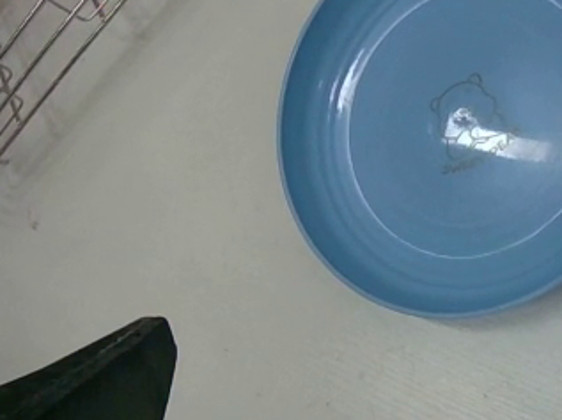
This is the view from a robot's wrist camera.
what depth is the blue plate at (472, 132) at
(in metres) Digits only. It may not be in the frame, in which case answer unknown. 0.336
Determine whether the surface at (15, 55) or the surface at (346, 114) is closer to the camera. surface at (346, 114)
